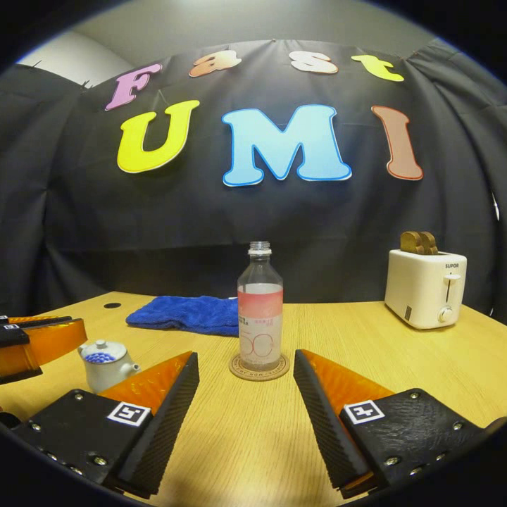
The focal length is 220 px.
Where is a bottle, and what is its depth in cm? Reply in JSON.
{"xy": [260, 289], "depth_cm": 26.6}
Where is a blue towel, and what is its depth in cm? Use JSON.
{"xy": [204, 314], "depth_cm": 46.4}
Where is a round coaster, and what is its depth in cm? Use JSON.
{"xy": [270, 374], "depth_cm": 26.8}
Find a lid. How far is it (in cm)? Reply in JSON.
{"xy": [107, 351], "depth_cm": 19.9}
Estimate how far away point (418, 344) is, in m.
0.273
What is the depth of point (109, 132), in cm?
62.0
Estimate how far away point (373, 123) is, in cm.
46.7
